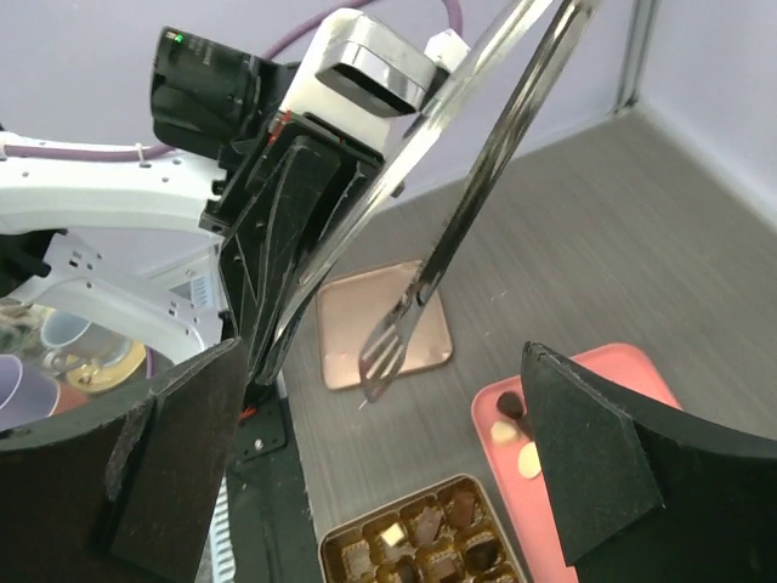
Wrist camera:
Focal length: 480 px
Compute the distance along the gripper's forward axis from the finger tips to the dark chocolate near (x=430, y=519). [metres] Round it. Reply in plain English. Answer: Measured along the approach axis, the fingertips are short of the dark chocolate near (x=430, y=519) by 0.06m.
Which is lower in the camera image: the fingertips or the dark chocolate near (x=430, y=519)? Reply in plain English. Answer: The dark chocolate near (x=430, y=519) is lower in the camera image.
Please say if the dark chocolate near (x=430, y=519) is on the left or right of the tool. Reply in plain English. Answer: The dark chocolate near (x=430, y=519) lies to the gripper's right.
